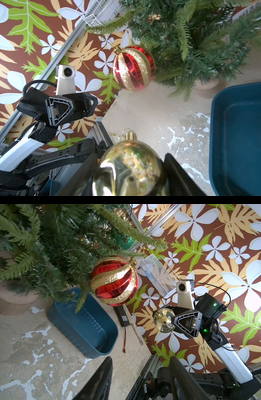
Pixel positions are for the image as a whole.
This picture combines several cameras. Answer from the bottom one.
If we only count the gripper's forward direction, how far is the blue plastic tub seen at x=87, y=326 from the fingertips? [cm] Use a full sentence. For the fingertips to be even with the blue plastic tub seen at x=87, y=326, the arm must advance 28.4 cm.
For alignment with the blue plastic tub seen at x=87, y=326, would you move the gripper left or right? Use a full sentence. The lateral correction needed for the blue plastic tub seen at x=87, y=326 is to the left.
